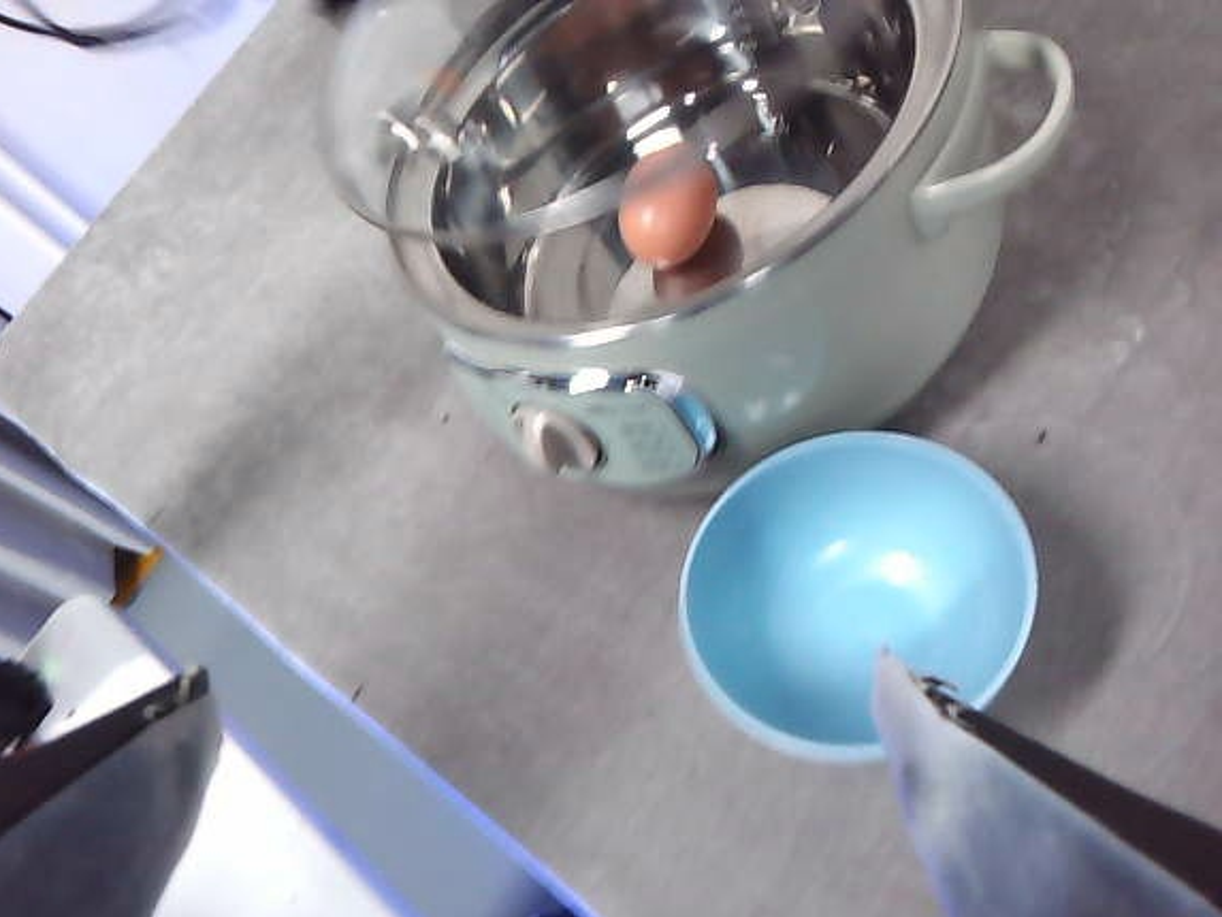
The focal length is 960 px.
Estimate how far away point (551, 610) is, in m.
0.45
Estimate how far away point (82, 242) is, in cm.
82.6
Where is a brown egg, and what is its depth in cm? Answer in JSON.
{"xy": [670, 186], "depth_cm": 41.8}
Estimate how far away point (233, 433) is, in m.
0.62
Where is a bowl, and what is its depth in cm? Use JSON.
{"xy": [860, 544], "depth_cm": 38.5}
